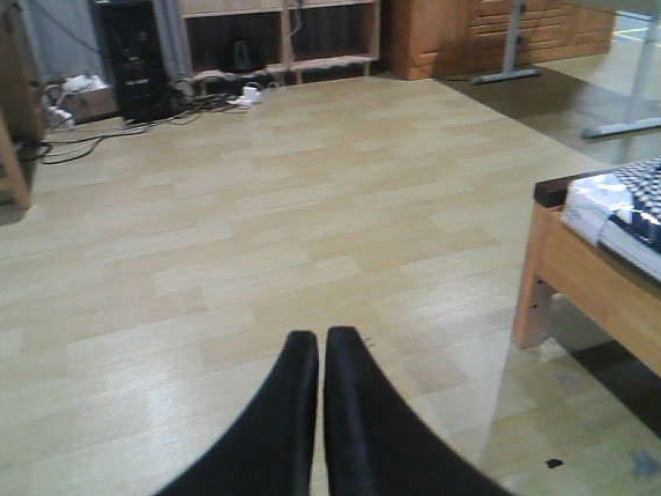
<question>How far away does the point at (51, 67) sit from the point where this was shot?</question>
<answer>3.10 meters</answer>
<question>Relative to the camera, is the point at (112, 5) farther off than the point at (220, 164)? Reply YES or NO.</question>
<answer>YES</answer>
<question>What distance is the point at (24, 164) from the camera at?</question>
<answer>2.57 meters</answer>
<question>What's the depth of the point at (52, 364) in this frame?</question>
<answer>1.46 meters</answer>
